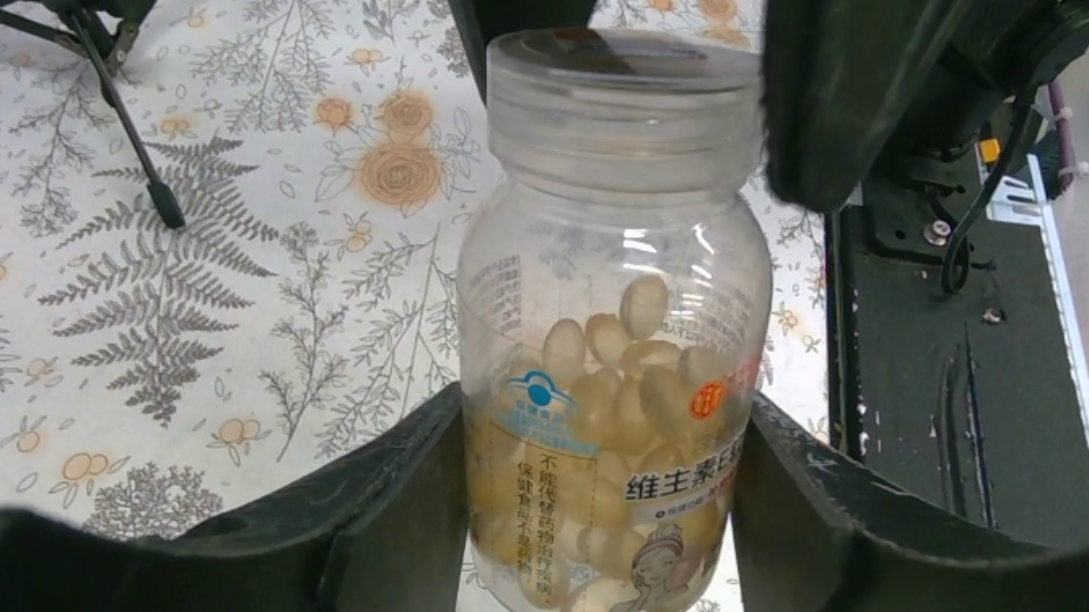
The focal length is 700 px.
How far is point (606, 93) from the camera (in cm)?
8.1
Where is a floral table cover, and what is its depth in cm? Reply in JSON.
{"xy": [158, 365], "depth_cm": 31.1}
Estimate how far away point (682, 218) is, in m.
0.09
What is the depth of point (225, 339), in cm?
32.0
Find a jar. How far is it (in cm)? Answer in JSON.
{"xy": [614, 256], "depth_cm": 9.2}
